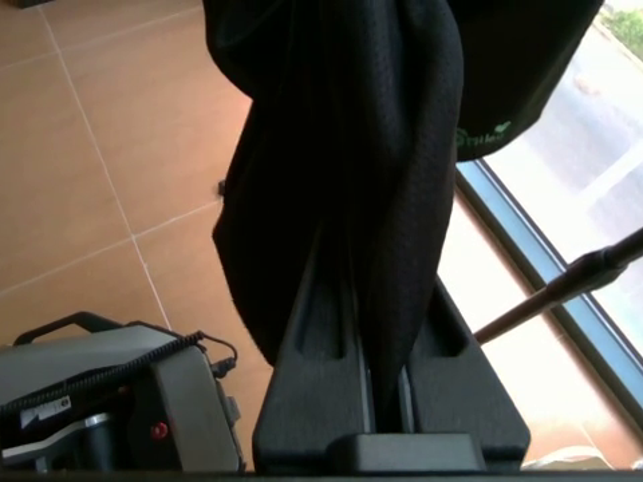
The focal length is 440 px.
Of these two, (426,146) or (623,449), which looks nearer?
(426,146)

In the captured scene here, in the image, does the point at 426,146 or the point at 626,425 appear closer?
the point at 426,146

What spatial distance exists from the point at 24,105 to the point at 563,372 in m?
1.78

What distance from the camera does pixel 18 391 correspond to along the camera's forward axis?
82.1cm

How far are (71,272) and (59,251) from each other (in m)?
0.08

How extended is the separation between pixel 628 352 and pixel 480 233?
49.6 cm

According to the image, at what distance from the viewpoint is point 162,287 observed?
1.15 meters

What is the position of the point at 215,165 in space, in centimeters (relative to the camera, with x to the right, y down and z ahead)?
(-32.2, -22.8, 131.3)

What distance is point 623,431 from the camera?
3.585 feet

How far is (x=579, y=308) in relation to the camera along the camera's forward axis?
3.852ft

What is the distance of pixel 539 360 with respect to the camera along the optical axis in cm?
116.3

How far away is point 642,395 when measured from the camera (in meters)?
1.08

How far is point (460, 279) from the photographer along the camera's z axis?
4.073 feet

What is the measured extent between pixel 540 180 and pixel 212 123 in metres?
1.03

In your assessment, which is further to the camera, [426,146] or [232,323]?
[232,323]

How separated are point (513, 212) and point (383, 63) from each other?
132.3cm

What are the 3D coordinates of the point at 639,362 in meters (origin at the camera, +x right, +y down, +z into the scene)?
(0.837, 0.319, 1.111)

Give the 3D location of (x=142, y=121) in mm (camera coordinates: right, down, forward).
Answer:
(-561, -376, 1362)

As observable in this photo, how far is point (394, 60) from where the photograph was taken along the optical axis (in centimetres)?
9.2

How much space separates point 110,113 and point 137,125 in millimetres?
100

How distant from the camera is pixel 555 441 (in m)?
1.08
